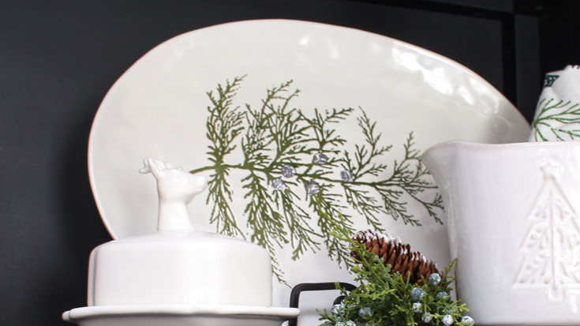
- the white oval platter located at (323, 88) behind the white dish saucer located at (179, 318) (depth): 25.7 cm
- the spot at pixel (35, 287) behind the white ceramic pitcher located at (562, 229) (depth): 16.6 cm
- the spot at pixel (220, 184) behind the spot at pixel (104, 276) (depth): 18.2 cm
- the spot at pixel (130, 92) camera range: 90.9 cm
- 3D dist the white ceramic pitcher located at (562, 229) to the white oval platter located at (323, 88): 28.7 cm
- the spot at pixel (104, 276) ↔ the white dish saucer located at (179, 318) distance: 6.6 cm
